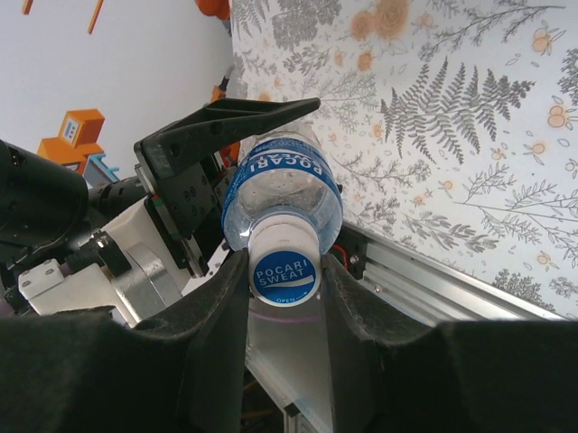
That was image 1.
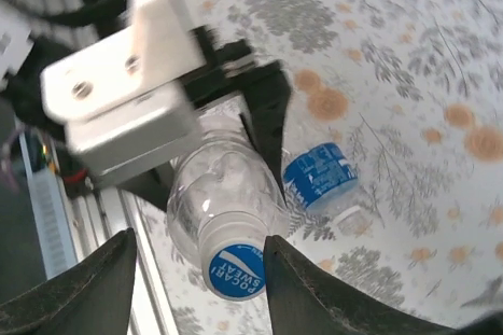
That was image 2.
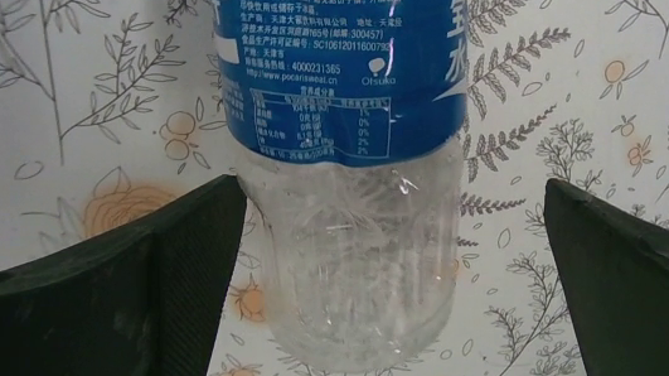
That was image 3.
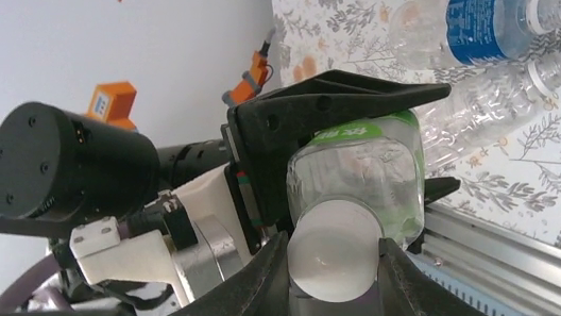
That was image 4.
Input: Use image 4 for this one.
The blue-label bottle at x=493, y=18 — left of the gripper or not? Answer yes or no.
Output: no
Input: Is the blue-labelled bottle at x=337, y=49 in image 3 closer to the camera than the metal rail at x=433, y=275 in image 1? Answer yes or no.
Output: yes
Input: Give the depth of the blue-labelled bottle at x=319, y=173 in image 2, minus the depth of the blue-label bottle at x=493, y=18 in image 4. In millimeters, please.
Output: 99 millimetres
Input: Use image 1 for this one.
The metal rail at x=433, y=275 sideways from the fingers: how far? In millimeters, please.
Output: right 166 millimetres
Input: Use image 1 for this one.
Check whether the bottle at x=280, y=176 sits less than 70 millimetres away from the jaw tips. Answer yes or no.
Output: yes
